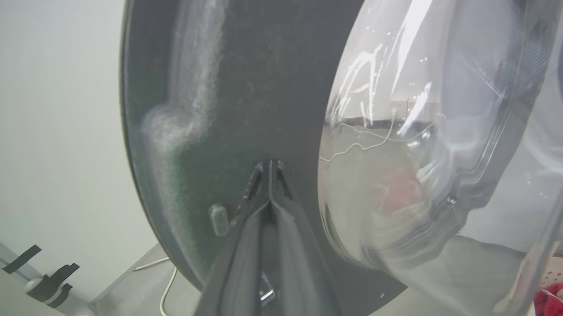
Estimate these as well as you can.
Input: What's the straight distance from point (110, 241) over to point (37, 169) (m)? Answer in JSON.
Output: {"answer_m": 0.232}
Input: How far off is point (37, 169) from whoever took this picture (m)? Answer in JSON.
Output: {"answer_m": 0.402}
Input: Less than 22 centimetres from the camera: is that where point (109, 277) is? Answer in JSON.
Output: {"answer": false}
